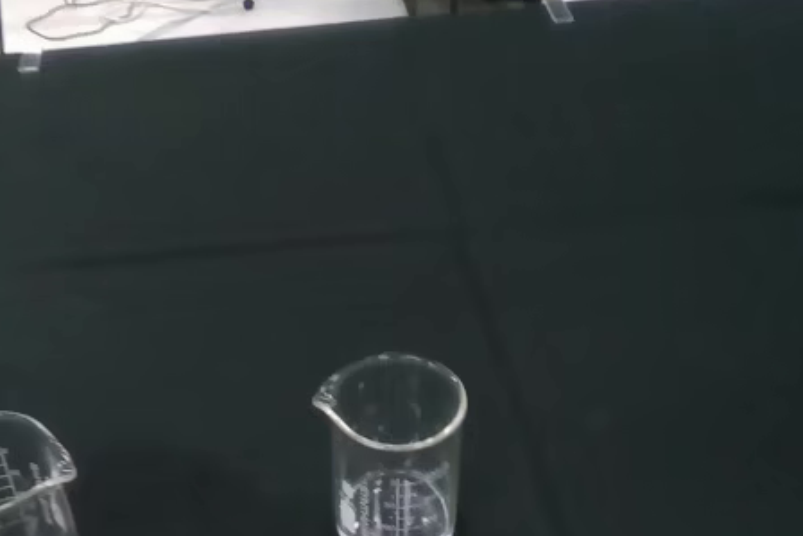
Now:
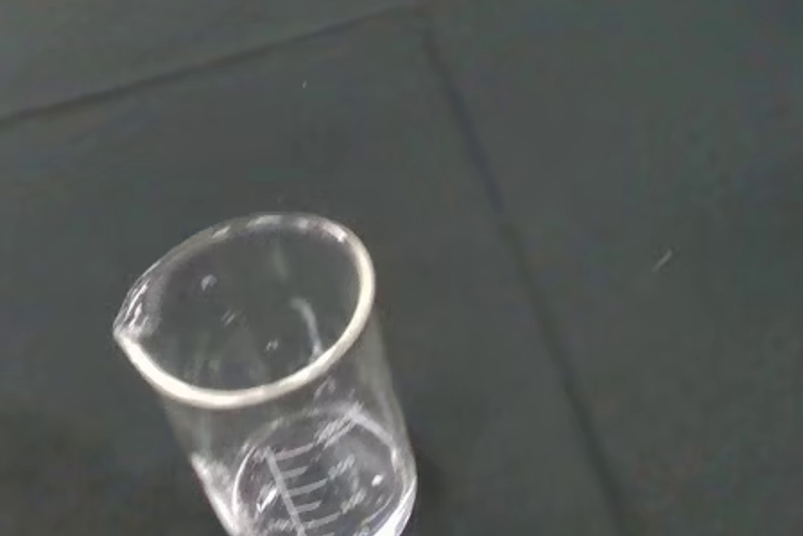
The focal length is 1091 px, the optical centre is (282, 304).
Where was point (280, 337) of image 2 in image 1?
[390, 424]
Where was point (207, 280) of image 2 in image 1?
[361, 384]
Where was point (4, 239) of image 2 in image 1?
[173, 334]
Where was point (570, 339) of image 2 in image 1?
[548, 453]
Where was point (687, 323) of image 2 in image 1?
[617, 454]
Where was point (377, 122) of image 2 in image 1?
[429, 298]
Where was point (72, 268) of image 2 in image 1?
[223, 360]
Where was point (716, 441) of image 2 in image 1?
[627, 522]
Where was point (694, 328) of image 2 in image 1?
[621, 458]
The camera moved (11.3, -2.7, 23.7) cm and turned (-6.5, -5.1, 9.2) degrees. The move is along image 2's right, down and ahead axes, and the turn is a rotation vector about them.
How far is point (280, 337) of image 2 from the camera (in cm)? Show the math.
Match in image 1: (390, 424)
Lens distortion: small
Without the rotation = (390, 424) rotated by (6.5, 5.1, -9.2) degrees = (496, 274)
Parallax in x = 496 - 280 = 216 px
Pixels from centre = 496 - 282 = 214 px
Depth = (focal length · move right - pixels from centre · move ahead) / parallax = (1091 · 11.3 - 214 · 23.7) / 216 = (12328.3 - 5071.8) / 216 = 7256.5 / 216 = 33.6 cm
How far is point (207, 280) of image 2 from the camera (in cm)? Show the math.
Match in image 1: (361, 384)
Lens distortion: small
Without the rotation = (361, 384) rotated by (6.5, 5.1, -9.2) degrees = (461, 239)
Parallax in x = 461 - 207 = 254 px
Pixels from centre = 461 - 282 = 179 px
Depth = (focal length · move right - pixels from centre · move ahead) / parallax = (1091 · 11.3 - 179 · 23.7) / 254 = (12328.3 - 4242.3) / 254 = 8086 / 254 = 31.8 cm
